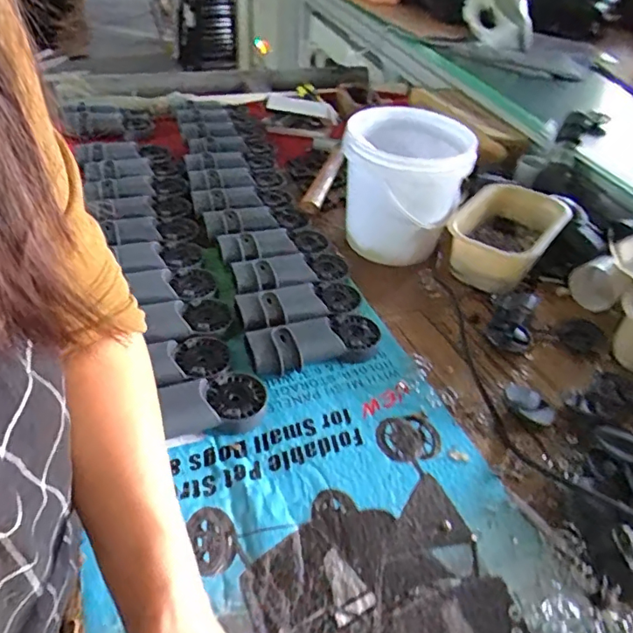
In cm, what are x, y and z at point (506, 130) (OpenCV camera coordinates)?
(38.3, -37.4, 106.1)

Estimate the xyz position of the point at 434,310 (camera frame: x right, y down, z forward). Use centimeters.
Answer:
(16.2, -0.8, 72.3)

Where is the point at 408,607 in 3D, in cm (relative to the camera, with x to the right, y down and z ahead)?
(7.5, 23.7, 43.0)

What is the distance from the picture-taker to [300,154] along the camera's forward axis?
1037mm

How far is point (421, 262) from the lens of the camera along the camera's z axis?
0.773 m

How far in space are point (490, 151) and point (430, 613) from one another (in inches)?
33.75

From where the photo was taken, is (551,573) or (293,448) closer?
(551,573)

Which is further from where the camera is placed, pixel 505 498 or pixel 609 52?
pixel 609 52

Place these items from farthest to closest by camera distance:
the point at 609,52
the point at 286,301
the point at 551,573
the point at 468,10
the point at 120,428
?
the point at 468,10 → the point at 609,52 → the point at 286,301 → the point at 551,573 → the point at 120,428

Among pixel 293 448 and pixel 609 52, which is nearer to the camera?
pixel 293 448

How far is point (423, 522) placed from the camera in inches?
19.18

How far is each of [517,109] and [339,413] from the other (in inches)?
32.63

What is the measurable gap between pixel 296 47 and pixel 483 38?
104.7cm

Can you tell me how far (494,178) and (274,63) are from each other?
1632 mm

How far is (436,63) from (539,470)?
1032 millimetres

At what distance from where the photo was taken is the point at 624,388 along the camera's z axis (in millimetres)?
601

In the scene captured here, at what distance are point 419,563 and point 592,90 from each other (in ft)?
3.992

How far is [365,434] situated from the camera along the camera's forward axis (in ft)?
1.833

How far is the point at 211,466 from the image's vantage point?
51.2 cm

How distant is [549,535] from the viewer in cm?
48.3

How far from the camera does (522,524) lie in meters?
0.495

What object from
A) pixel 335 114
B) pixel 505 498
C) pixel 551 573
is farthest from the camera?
pixel 335 114

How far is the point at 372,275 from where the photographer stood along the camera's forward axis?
0.814m
